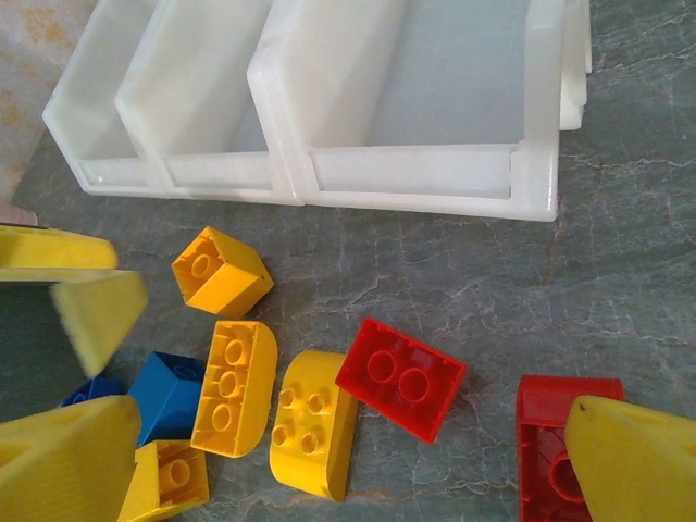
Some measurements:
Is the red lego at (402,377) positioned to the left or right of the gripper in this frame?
right
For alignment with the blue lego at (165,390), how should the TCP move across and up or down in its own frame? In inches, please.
left 3.8 and down 3.4
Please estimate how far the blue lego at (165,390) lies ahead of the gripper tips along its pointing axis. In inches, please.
3.9
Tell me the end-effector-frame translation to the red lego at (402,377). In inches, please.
right 0.8, down 1.7 and forward 2.4
